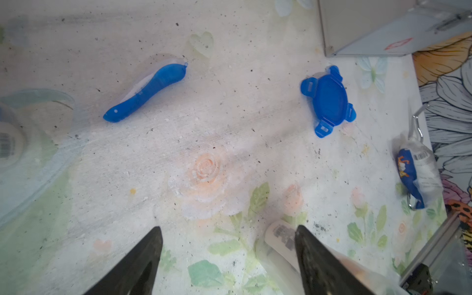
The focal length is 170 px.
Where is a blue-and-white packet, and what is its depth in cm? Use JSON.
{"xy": [413, 175], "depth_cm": 35.5}
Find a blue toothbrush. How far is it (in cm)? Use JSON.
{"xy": [145, 92], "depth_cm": 18.6}
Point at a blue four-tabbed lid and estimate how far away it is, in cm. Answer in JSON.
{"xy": [328, 100], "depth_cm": 29.1}
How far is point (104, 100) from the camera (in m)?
0.18
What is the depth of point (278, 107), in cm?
26.4
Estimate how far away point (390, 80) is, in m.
0.37
